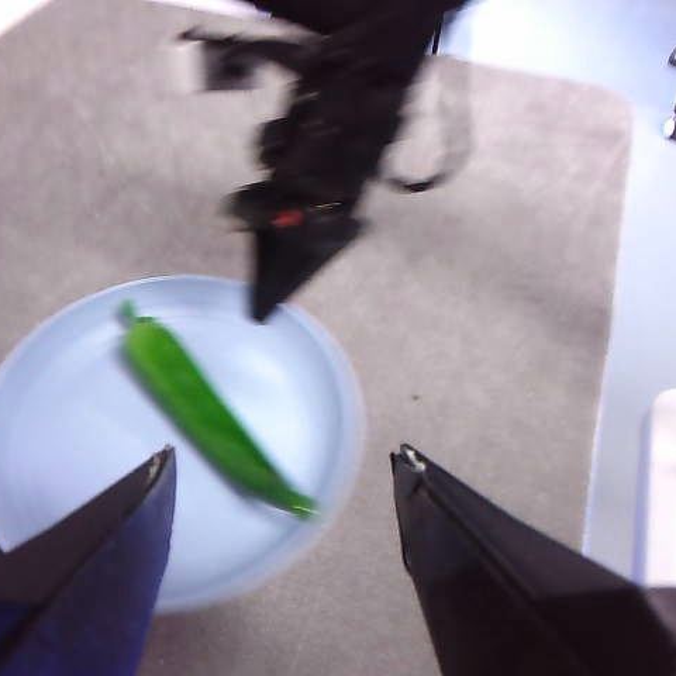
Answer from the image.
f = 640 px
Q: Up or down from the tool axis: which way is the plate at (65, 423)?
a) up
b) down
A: b
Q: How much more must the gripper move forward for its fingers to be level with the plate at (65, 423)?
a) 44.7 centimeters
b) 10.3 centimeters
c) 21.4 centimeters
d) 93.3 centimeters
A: c
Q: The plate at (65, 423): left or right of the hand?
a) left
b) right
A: a
